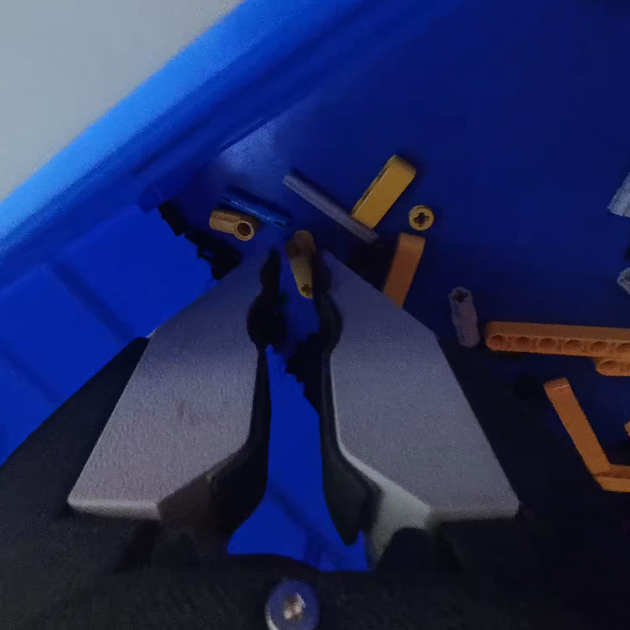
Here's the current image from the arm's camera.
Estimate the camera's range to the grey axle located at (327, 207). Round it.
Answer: About 6 inches.
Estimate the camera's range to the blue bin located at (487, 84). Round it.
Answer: About 5 inches.
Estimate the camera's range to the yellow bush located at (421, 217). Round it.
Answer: About 6 inches.
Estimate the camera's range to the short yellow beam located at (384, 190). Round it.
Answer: About 5 inches.
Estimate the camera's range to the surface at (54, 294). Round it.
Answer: About 4 inches.
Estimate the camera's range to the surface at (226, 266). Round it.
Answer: About 6 inches.
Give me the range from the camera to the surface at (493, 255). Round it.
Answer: It's 6 inches away.
